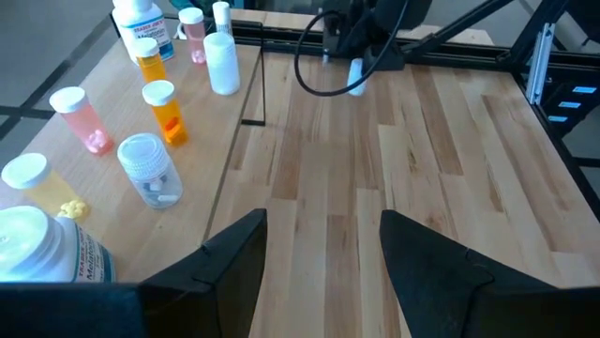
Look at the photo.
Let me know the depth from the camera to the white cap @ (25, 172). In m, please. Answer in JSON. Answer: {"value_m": 0.206}
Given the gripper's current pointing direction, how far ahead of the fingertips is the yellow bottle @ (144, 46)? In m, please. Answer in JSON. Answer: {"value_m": 0.238}
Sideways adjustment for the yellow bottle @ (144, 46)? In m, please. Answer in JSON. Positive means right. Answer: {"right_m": -0.173}
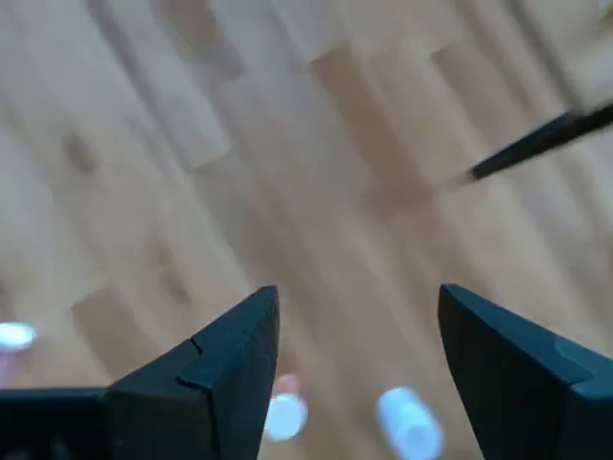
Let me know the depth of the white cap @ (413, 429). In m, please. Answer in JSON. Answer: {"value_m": 0.270}
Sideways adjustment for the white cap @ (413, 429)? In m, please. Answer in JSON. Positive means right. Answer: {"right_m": 0.047}
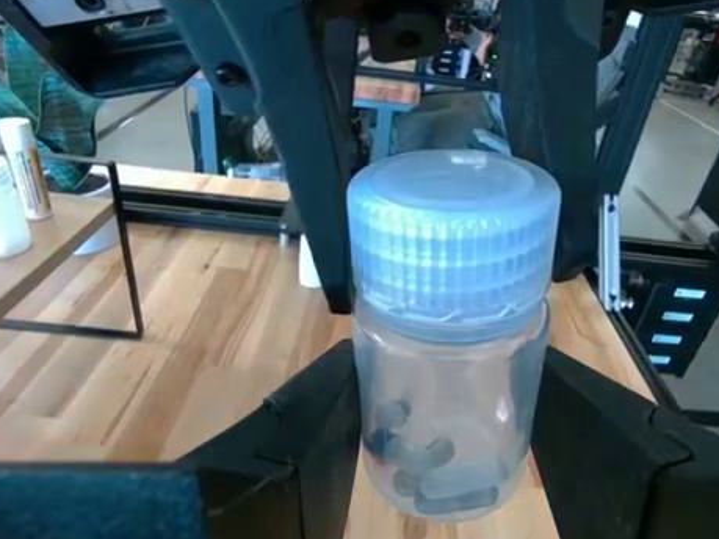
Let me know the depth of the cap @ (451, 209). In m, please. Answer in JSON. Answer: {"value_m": 0.075}
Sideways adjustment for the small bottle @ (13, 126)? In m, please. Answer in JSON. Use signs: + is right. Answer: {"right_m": -0.282}
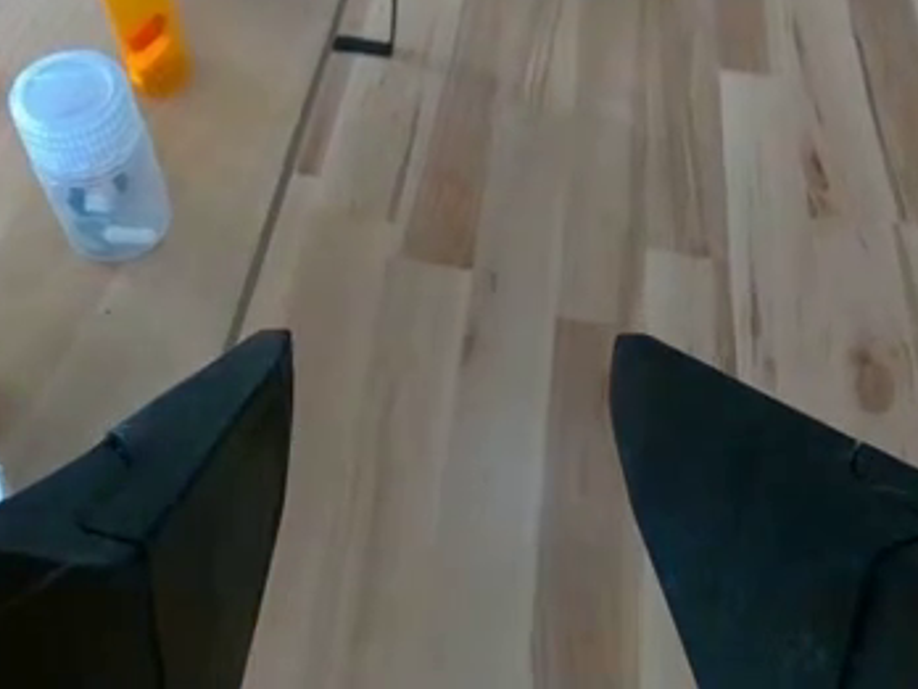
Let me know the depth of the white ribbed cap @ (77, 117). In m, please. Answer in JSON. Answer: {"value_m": 0.226}
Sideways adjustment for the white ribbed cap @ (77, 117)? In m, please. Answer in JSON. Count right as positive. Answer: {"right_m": -0.093}
